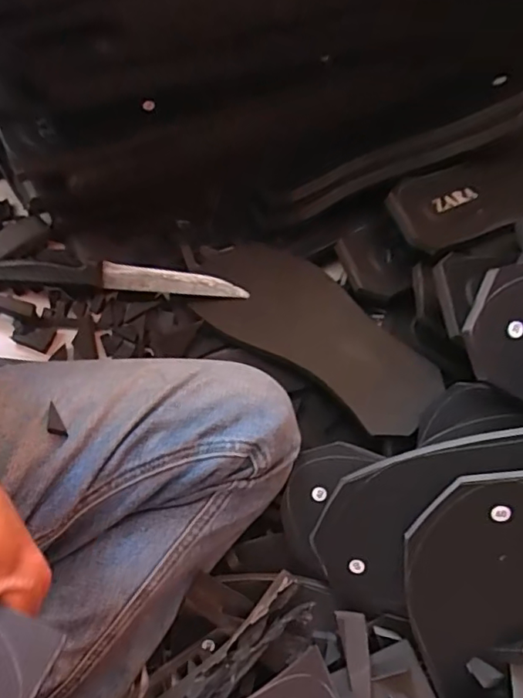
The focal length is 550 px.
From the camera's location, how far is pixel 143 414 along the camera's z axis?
14.28 inches

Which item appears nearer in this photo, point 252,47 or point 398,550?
point 398,550

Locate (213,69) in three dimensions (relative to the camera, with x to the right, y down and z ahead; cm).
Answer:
(-4.8, -22.8, 54.0)

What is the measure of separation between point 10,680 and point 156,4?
488mm

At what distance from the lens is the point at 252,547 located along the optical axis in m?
0.42

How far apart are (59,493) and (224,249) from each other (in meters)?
0.32

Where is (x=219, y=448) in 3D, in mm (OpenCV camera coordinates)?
(-29, 70, 361)

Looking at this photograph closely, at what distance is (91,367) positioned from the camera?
1.337 ft

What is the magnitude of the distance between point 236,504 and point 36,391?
0.16 metres

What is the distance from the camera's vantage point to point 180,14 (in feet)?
1.64

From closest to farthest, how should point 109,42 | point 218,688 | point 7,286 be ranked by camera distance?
point 218,688
point 109,42
point 7,286

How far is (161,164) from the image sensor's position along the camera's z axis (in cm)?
57.7

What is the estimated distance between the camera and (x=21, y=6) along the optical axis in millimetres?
453

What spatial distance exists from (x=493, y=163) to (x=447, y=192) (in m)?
0.04

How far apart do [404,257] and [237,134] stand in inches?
7.98

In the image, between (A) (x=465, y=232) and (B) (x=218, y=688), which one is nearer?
(B) (x=218, y=688)

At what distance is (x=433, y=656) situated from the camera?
37.4cm

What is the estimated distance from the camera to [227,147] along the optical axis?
0.59 m

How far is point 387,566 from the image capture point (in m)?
0.38

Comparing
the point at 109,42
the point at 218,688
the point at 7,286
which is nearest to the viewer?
the point at 218,688

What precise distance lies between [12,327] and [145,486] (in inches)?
10.91

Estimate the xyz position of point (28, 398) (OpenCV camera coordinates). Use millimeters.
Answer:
(-162, 36, 364)

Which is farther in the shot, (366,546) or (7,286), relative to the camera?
(7,286)
